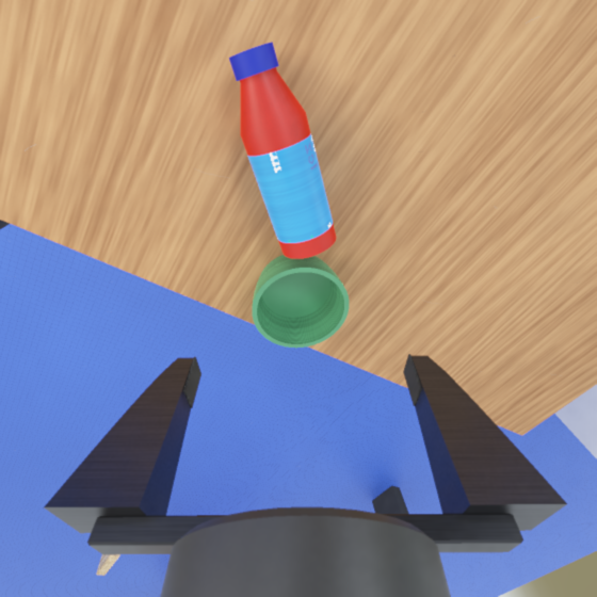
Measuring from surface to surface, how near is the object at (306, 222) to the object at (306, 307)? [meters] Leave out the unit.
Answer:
0.009
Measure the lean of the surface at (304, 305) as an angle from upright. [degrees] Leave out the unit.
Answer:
90
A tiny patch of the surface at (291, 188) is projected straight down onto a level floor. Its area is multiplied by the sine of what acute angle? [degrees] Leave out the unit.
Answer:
87
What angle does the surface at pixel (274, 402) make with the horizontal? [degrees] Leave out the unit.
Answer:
0
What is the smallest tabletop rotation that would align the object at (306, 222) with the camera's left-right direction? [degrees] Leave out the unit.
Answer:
74
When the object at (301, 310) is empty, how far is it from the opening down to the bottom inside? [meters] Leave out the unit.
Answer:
0.038
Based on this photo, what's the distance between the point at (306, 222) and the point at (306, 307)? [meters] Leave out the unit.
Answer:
0.121
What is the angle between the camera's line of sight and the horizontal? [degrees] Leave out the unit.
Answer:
56
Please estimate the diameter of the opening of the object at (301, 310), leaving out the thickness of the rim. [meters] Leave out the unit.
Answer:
0.083
